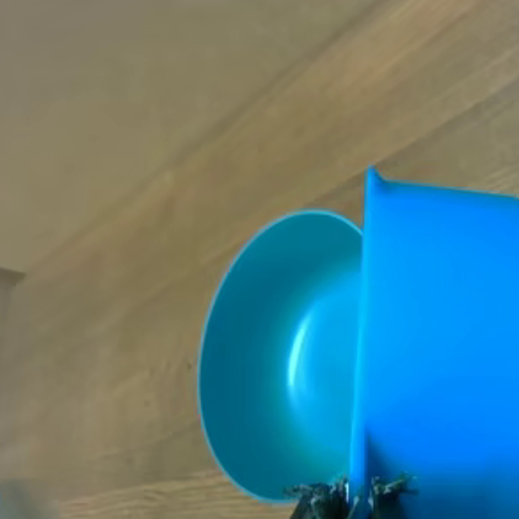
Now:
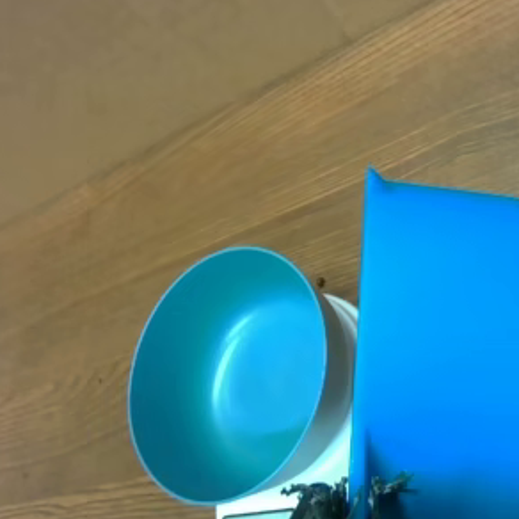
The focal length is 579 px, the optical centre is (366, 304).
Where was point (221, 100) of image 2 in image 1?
[286, 61]
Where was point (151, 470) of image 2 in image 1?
[222, 462]
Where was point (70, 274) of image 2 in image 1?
[158, 260]
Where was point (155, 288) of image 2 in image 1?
hidden
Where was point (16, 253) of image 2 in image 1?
[112, 244]
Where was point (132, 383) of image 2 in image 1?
[201, 369]
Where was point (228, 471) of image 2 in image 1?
[304, 462]
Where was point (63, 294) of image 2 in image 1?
[152, 281]
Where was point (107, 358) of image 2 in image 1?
[194, 342]
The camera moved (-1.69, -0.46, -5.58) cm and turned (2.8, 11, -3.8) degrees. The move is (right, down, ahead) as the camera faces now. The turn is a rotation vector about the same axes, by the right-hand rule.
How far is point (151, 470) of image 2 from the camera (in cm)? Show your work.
Match in image 1: (222, 462)
Lens distortion: small
Corrected for the turn = (222, 462) rotated by (-2.8, -11, 3.8) degrees = (81, 491)
Disparity in x = 81 - 151 = -70 px
Pixels from centre = 81 - 366 = -285 px
Depth = (focal length · move right - pixels from centre · move ahead) / disparity = (579 · (-1.69) - (-285) · (-5.58)) / (-70) = (-978.51 - 1590.3) / (-70) = -2568.81 / (-70) = 36.7 cm
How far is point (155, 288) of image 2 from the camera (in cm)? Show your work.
Match in image 1: hidden, so can't triangulate
Depth ≈ 58.1 cm
